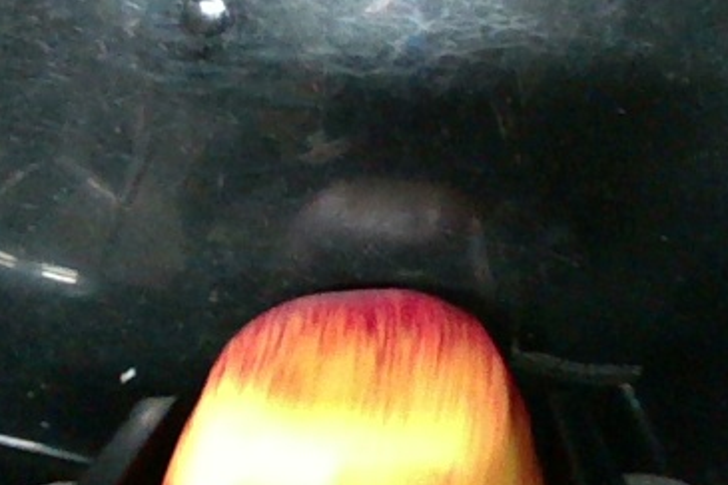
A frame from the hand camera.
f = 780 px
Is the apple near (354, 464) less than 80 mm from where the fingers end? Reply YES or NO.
YES
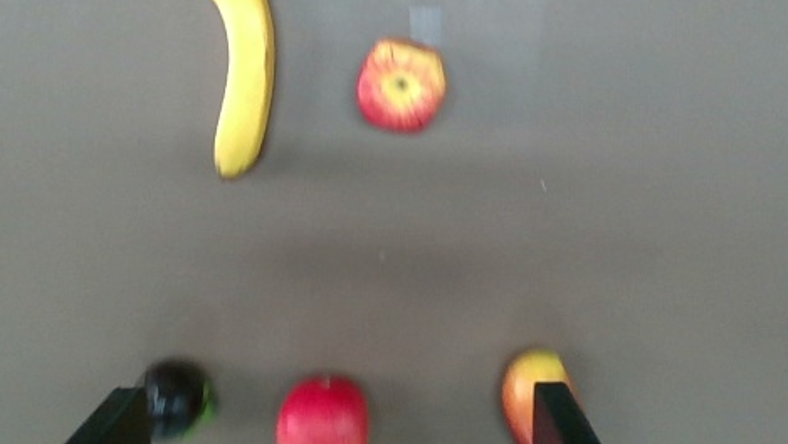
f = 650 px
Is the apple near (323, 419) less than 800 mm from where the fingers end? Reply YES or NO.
YES
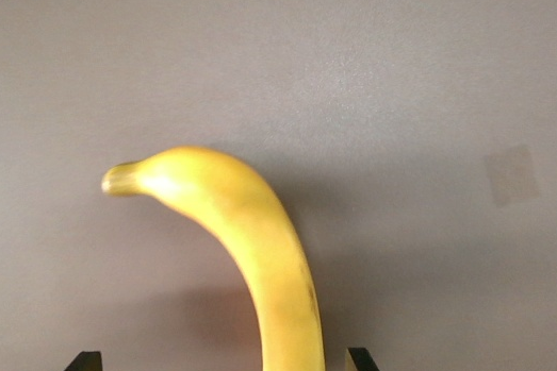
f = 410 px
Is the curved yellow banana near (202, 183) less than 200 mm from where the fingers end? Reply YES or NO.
YES
